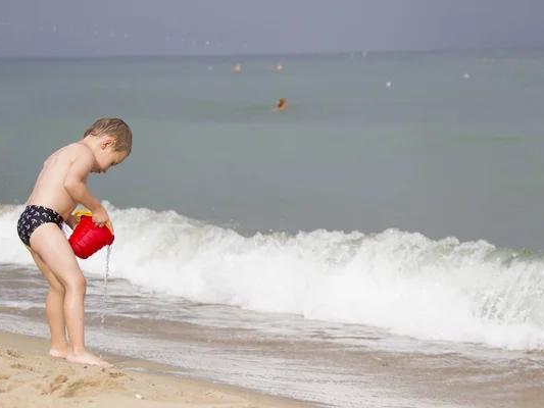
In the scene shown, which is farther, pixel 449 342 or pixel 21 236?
pixel 449 342

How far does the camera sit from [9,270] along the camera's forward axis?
16.2 m

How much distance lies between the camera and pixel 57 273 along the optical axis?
8.84 metres

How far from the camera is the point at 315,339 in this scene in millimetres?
11791

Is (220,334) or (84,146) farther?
(220,334)

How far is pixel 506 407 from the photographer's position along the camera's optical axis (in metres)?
8.93

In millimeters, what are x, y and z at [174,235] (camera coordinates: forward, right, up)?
(17846, -941, -299)

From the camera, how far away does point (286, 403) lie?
8.12 metres

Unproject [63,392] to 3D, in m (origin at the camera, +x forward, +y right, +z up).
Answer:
(7.27, -0.82, -0.74)

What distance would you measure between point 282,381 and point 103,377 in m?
1.97

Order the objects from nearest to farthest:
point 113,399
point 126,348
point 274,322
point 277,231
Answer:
point 113,399
point 126,348
point 274,322
point 277,231

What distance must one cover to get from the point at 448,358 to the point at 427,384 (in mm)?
1279

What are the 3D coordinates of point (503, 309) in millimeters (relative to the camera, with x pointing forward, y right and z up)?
(12919, 1609, -734)

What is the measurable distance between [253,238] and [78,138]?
27987 millimetres

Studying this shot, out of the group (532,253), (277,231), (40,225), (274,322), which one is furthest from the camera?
(277,231)

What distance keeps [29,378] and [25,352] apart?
1.83 meters

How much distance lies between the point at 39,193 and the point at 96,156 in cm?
33

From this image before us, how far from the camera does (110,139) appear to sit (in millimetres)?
8957

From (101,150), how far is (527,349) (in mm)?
3681

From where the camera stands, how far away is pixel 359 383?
376 inches

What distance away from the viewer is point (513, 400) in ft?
30.0

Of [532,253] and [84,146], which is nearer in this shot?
[84,146]

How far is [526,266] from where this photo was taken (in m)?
13.9
